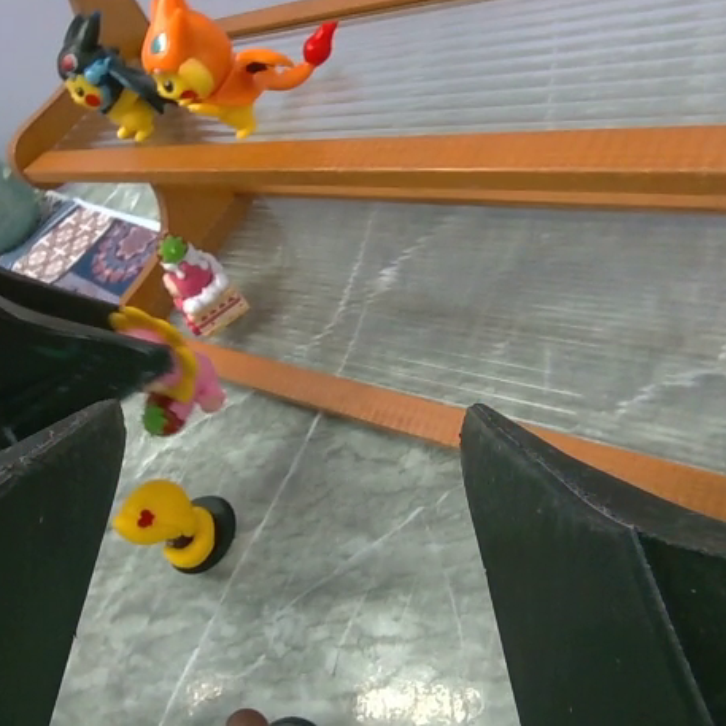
Looking through the camera, the strawberry-cake toy seen at 199,288 is about 16 inches away.
End to end, the strawberry-cake toy seen at 199,288 spans about 3 inches.
